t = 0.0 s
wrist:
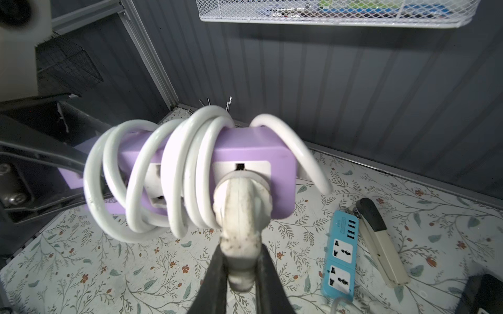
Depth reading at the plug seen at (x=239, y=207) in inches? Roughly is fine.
Roughly 3 in

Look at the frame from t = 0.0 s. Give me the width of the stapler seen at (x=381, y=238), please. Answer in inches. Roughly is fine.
Roughly 2 in

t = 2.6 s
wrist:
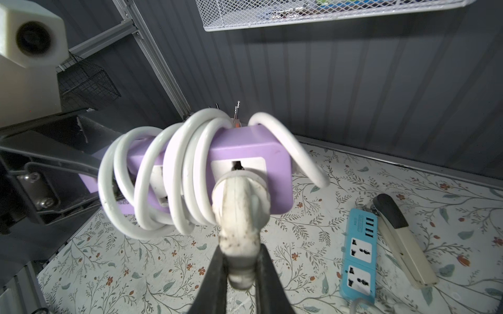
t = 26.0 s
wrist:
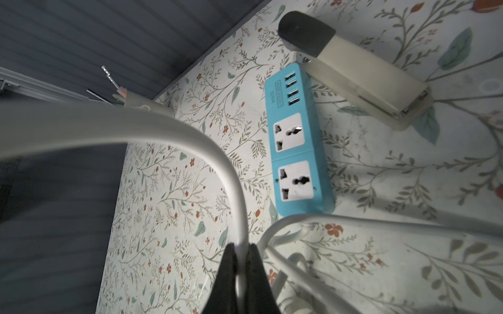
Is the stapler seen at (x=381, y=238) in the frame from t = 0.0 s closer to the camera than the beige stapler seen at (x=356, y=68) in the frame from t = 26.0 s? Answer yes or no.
No

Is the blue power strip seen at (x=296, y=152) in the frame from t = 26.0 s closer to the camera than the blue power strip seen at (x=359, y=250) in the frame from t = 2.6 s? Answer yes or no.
Yes

